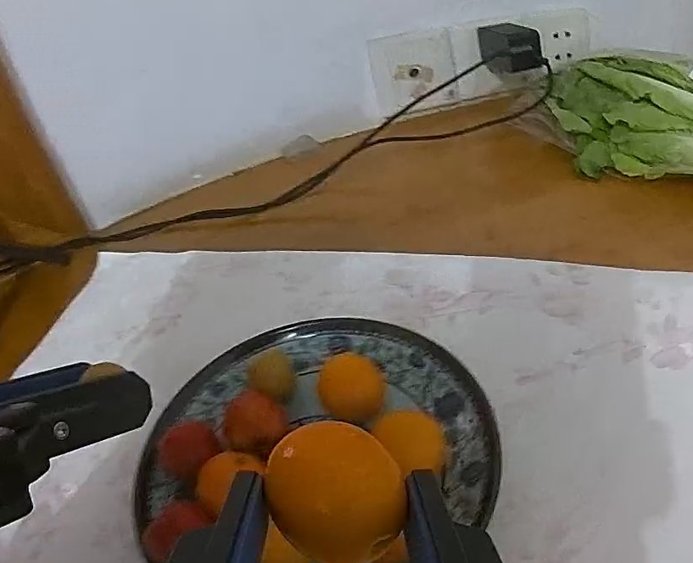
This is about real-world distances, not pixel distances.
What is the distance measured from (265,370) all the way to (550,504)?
0.151 meters

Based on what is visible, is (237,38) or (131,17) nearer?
(131,17)

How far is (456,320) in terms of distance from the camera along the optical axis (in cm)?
29.7

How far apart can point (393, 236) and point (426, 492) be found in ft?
0.955

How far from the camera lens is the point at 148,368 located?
0.321 m

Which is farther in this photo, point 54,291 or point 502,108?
point 502,108

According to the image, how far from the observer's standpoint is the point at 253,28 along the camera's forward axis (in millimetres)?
457

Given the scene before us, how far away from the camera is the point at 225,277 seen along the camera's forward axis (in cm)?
38.1

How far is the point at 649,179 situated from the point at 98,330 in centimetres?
45.2

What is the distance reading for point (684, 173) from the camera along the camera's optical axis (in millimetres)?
361

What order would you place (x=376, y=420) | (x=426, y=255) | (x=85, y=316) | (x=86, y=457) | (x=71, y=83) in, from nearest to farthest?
(x=376, y=420), (x=86, y=457), (x=426, y=255), (x=85, y=316), (x=71, y=83)

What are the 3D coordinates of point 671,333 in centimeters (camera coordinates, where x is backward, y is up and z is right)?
(-25.1, -2.3, 18.1)

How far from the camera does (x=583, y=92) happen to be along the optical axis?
412 mm

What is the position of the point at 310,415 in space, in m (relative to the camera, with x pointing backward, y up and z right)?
(-0.262, -0.068, -0.019)

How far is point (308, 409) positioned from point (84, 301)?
0.818 ft

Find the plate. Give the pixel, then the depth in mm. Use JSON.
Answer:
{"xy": [461, 397], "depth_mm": 240}

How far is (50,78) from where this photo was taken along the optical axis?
418 millimetres

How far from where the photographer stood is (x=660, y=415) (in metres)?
0.217
